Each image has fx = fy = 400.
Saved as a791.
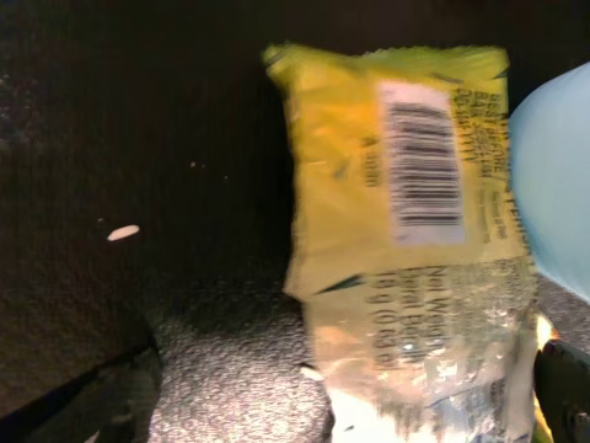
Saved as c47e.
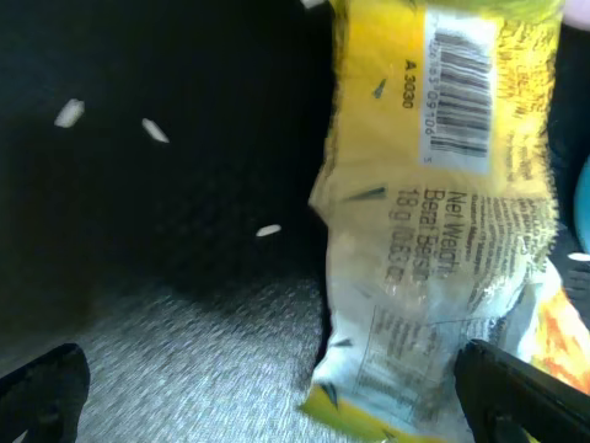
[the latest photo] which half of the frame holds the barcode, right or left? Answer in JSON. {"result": "right"}
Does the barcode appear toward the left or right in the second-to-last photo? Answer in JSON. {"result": "right"}
